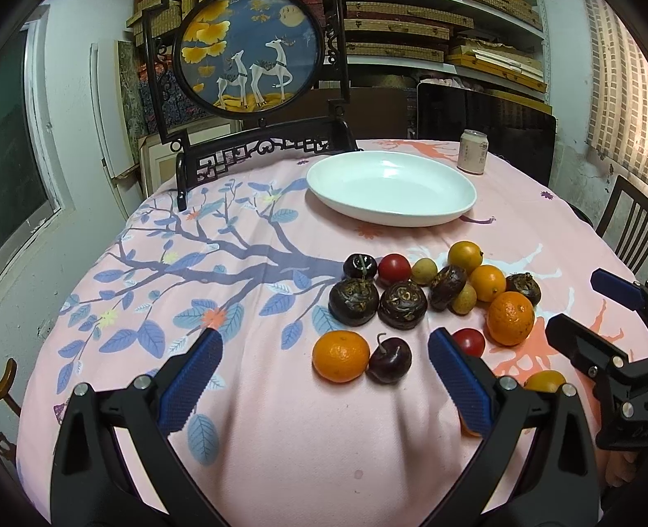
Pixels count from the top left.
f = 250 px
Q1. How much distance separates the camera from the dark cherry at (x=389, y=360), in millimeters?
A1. 152 mm

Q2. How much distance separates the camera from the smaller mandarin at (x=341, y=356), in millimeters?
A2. 153 mm

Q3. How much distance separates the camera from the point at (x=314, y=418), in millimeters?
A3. 143 mm

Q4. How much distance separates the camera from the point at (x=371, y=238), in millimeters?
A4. 289 mm

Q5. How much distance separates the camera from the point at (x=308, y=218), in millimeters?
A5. 325 mm

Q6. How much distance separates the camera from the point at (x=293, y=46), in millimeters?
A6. 368 mm

